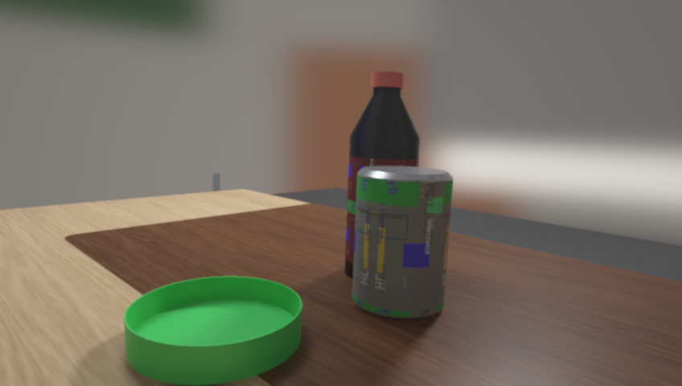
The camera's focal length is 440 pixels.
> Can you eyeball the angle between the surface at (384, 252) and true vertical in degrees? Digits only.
0
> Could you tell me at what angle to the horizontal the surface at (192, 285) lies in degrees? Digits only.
90
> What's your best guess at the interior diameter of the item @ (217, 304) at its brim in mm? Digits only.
109
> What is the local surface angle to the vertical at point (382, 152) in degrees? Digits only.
0
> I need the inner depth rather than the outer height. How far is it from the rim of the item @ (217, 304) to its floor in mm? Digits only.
18
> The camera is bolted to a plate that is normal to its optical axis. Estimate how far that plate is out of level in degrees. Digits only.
82
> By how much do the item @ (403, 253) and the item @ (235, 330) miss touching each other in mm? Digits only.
52
